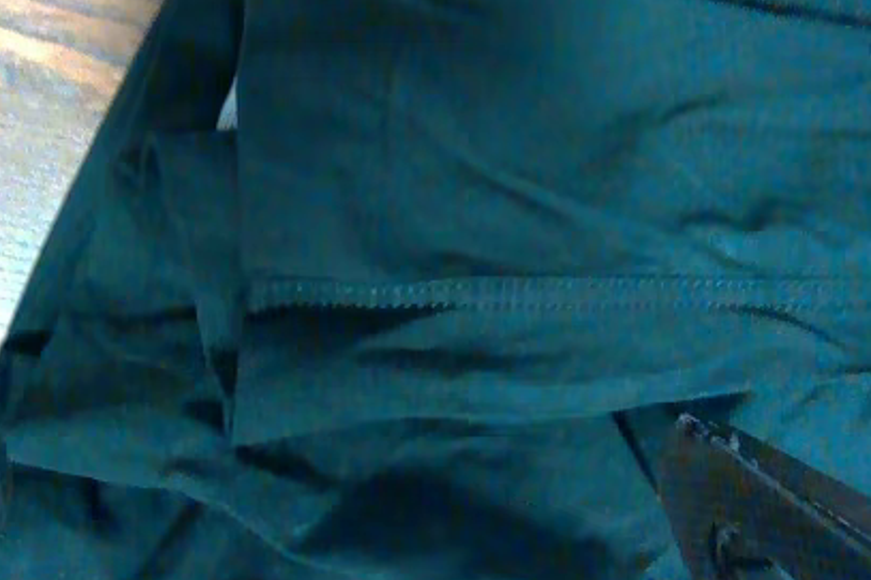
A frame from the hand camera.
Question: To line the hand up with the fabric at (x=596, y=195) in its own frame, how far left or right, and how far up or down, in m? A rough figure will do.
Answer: 0.09 to the right, 0.03 down

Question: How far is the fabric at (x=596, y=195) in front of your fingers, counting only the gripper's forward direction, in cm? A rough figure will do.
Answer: 14

